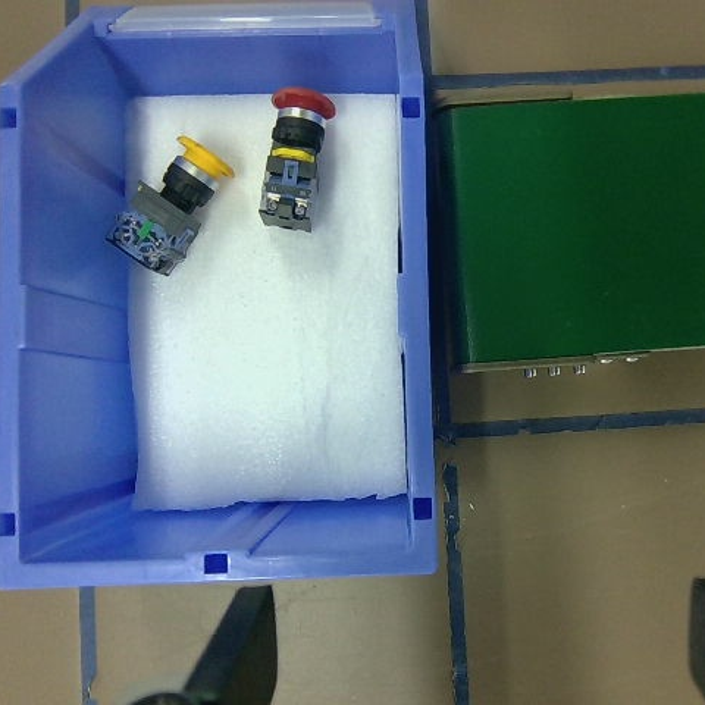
Aligning the claw with the red-capped button in the end effector's frame takes 0.089m left and 0.183m up.
The camera's distance to the blue bin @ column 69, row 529 comes out to 0.340m.
Measured sideways from the fingers, the position of the blue bin is 0.190m left.
